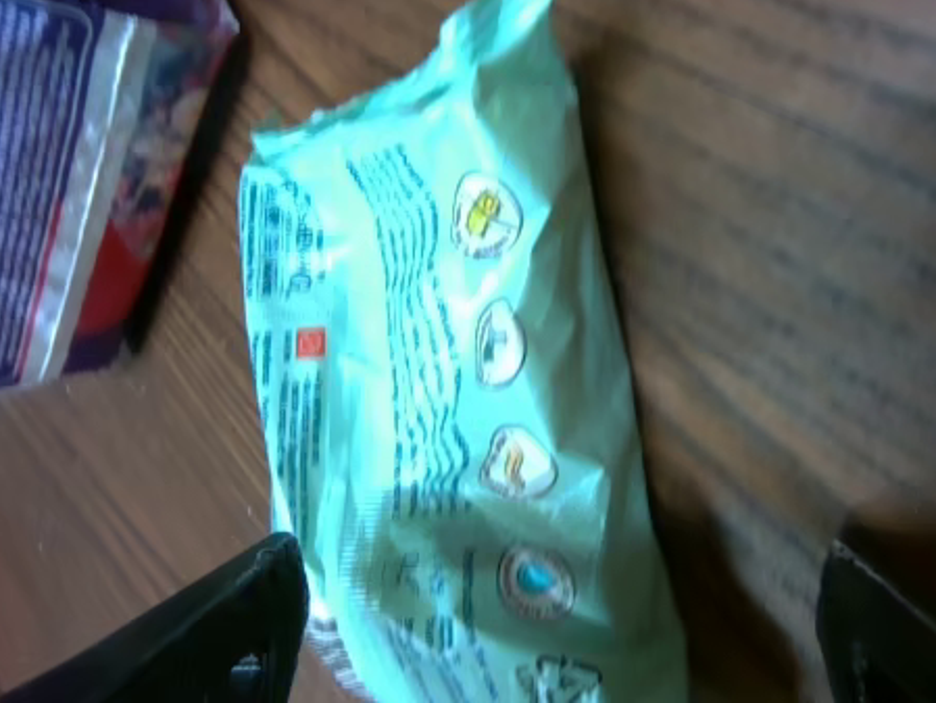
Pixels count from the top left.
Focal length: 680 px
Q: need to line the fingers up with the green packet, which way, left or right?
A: left
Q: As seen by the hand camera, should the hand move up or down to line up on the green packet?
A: up
